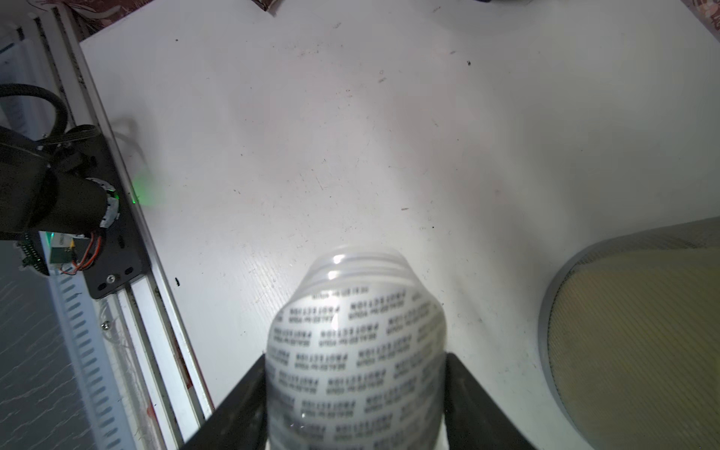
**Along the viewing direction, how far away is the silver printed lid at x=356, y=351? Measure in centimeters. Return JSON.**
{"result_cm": 6.9}

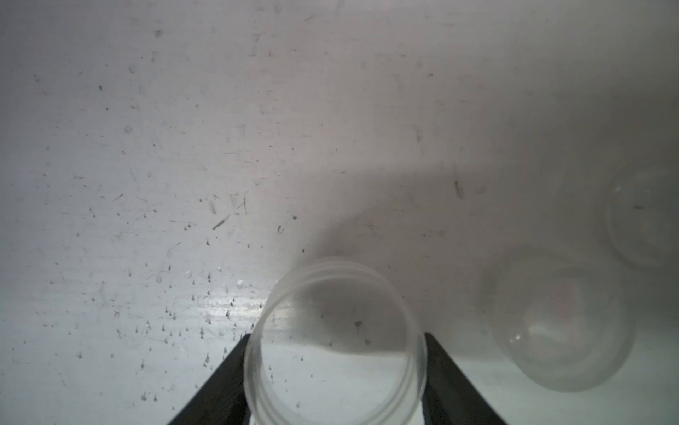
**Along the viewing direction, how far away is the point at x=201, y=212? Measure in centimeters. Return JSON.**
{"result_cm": 12.6}

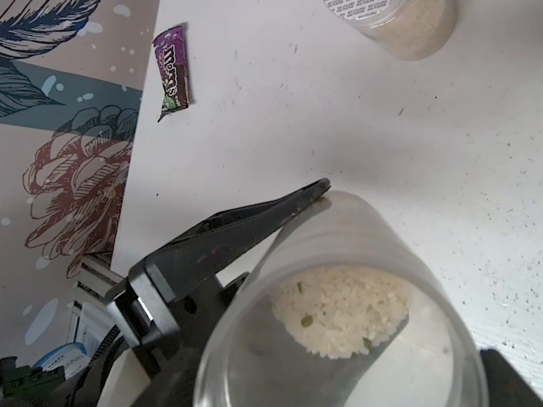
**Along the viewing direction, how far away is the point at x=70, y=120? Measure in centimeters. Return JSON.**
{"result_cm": 65.8}

